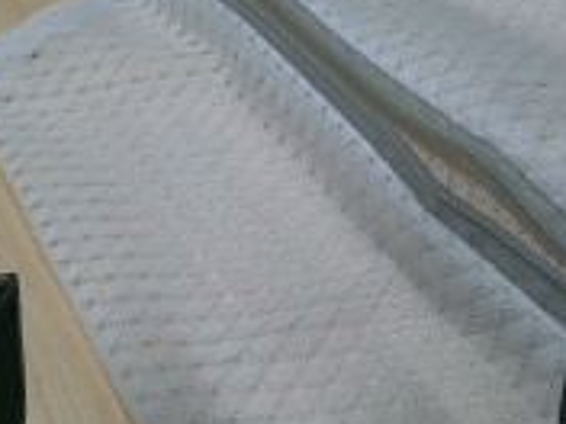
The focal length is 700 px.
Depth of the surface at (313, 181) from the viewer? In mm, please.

Estimated at 167 mm.

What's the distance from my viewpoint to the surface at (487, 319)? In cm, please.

Looks like 13.9 cm.

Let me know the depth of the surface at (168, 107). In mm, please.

I'd estimate 190 mm.

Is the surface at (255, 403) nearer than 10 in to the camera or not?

Yes.

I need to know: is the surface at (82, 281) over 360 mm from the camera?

No.

